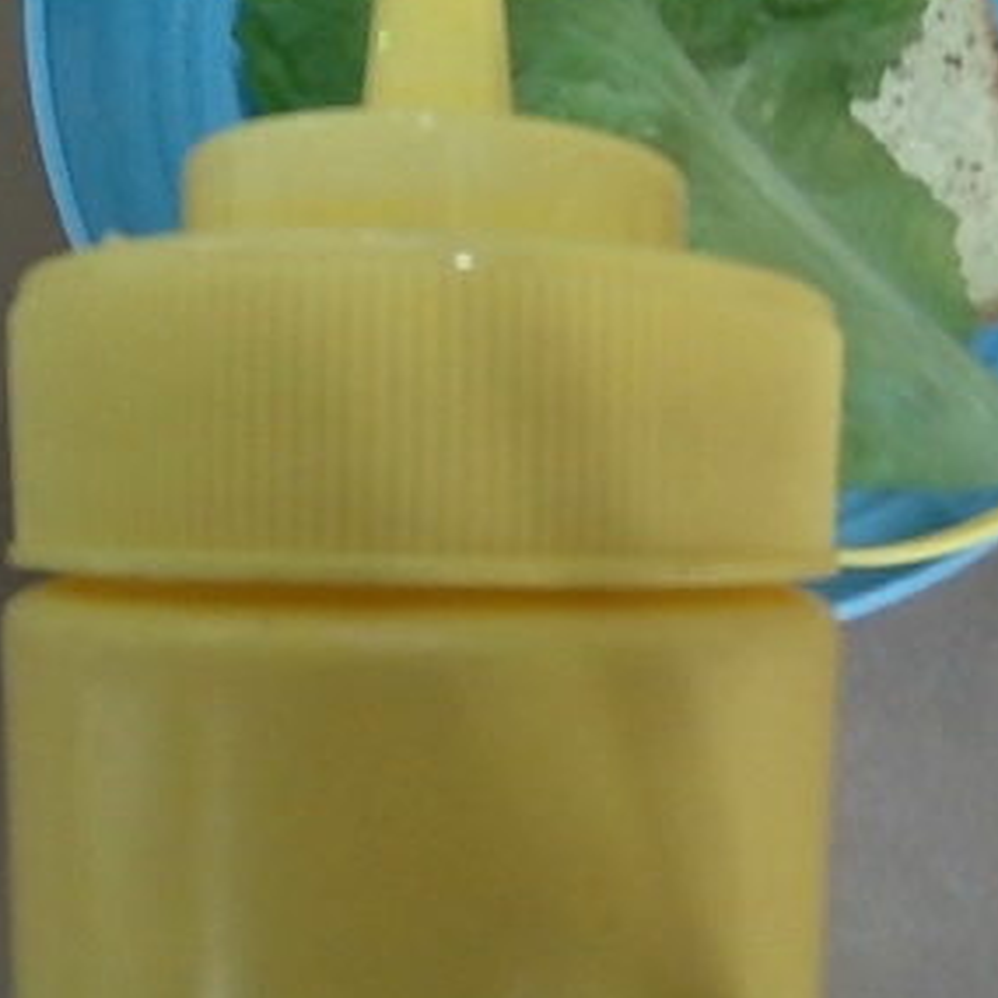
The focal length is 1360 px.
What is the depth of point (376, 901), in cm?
8.1
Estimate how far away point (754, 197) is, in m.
0.20
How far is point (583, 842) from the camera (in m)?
0.08
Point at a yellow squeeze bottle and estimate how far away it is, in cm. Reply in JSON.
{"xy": [421, 660], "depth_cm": 7.9}
